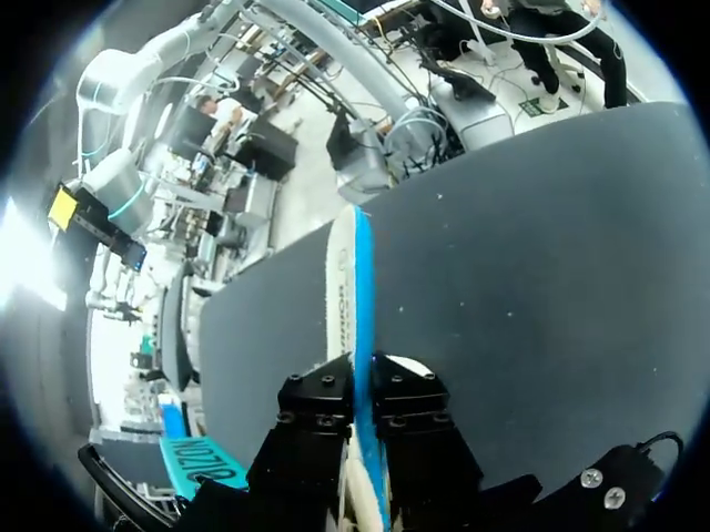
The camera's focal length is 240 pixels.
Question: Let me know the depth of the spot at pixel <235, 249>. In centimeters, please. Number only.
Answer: 212

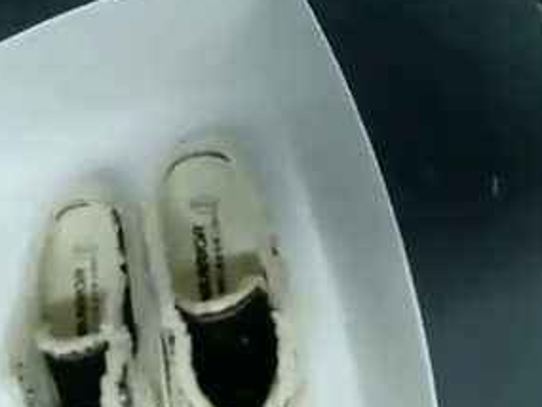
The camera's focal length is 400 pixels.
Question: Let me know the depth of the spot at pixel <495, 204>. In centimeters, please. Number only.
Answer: 32

